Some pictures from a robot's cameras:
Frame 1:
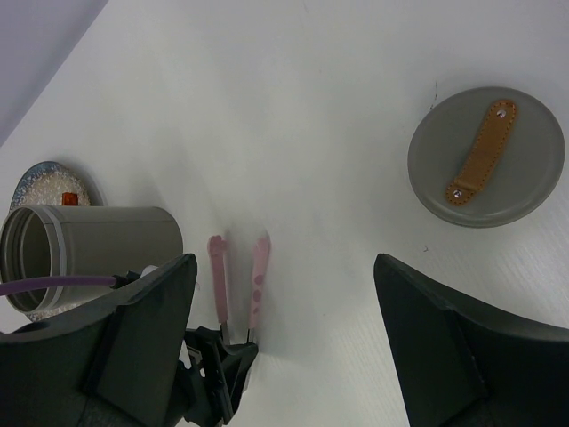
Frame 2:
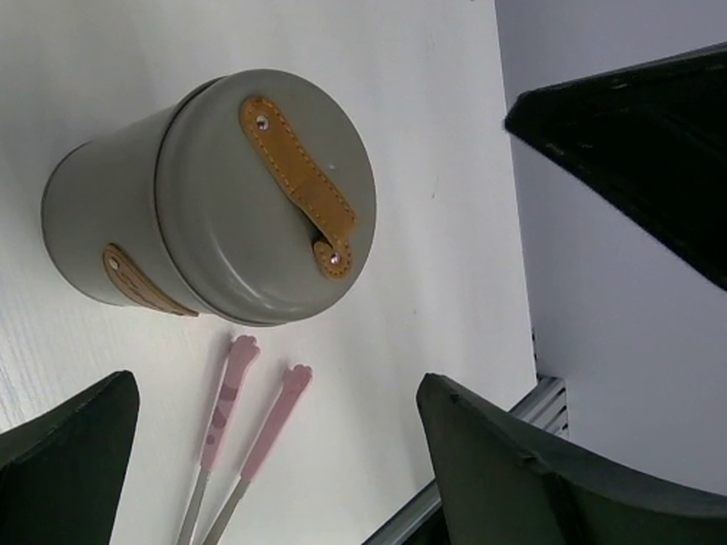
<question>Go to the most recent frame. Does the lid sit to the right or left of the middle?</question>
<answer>left</answer>
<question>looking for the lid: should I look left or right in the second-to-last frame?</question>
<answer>right</answer>
